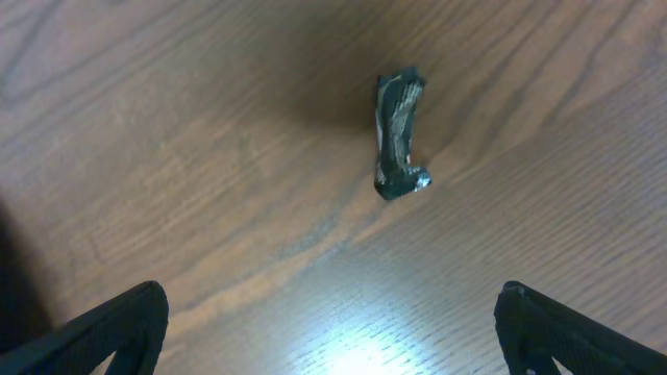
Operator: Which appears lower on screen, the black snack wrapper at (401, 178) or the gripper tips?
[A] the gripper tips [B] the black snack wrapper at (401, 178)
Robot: A
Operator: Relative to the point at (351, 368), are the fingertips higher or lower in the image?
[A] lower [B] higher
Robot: B
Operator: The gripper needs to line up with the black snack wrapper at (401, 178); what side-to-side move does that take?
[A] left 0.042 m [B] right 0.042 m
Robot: B
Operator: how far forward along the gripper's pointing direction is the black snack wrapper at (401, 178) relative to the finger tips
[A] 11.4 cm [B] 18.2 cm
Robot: A
